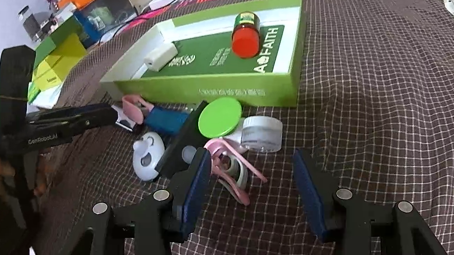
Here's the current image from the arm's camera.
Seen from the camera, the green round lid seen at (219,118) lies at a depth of 0.14 m.
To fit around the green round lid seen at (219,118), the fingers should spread 0.03 m.
